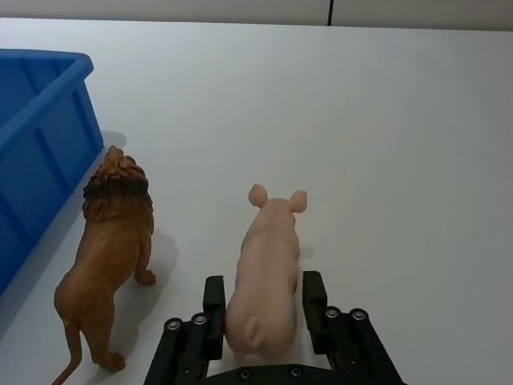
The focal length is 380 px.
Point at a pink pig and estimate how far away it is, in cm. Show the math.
Location: (270, 267)
Endpoints: (236, 267), (298, 277)
Size in pixels = √((298 − 236)² + (277 − 267)²) = 63 px
Physical size ≈ 2.8 cm
Distance = focal length × physical size ÷ size in pixels = 380 × 2.8 ÷ 63 = 16.9 cm
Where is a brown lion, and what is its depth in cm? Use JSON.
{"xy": [110, 258], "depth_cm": 17.0}
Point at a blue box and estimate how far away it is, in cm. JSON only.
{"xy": [5, 152], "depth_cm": 19.3}
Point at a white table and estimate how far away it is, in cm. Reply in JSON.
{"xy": [427, 152], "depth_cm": 29.8}
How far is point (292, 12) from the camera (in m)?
0.484
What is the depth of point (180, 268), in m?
0.223
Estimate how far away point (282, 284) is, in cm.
16.0
